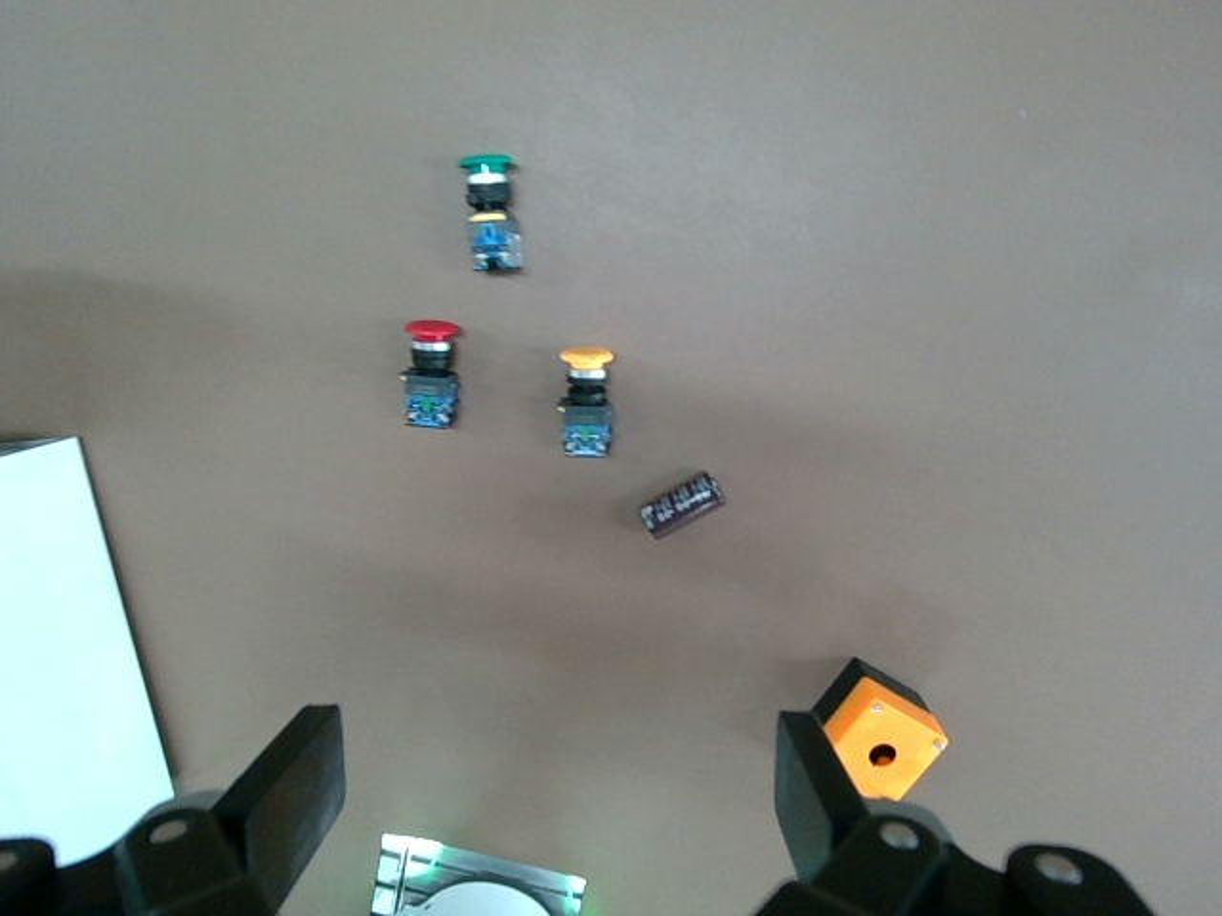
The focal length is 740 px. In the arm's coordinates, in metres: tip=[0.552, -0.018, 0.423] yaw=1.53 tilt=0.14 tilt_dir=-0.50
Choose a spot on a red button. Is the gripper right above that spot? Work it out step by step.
Red button: pixel (430, 333)
Going straight down, the gripper lands at: (629, 408)
Gap right in the picture ~ -0.143 m
Gap up in the picture ~ 0.062 m
Picture right, in the arm's axes = (cos(yaw), sin(yaw)) = (cos(1.53), sin(1.53)) = (0.041, 0.999)
Picture up, in the arm's axes = (-sin(yaw), cos(yaw)) = (-0.999, 0.041)
Move = gap right * picture right + gap up * picture up = -0.143 * (0.041, 0.999) + 0.062 * (-0.999, 0.041) = (-0.068, -0.140) m
Target = tip + move = (0.552, -0.018) + (-0.068, -0.140) = (0.484, -0.158) m
Length of the move = sqrt((-0.068)**2 + (-0.140)**2) = 0.156 m
Lined up (within 0.02 m)? 0.156 >= 0.02, so no
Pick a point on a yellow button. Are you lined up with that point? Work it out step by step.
Yellow button: pixel (583, 357)
Going straight down, the gripper lands at: (629, 408)
Gap right in the picture ~ -0.032 m
Gap up in the picture ~ 0.043 m
Picture right, in the arm's axes = (cos(yaw), sin(yaw)) = (cos(1.53), sin(1.53)) = (0.041, 0.999)
Picture up, in the arm's axes = (-sin(yaw), cos(yaw)) = (-0.999, 0.041)
Move = gap right * picture right + gap up * picture up = -0.032 * (0.041, 0.999) + 0.043 * (-0.999, 0.041) = (-0.044, -0.030) m
Target = tip + move = (0.552, -0.018) + (-0.044, -0.030) = (0.508, -0.048) m
Length of the move = sqrt((-0.044)**2 + (-0.030)**2) = 0.053 m
Lined up (within 0.02 m)? 0.053 >= 0.02, so no
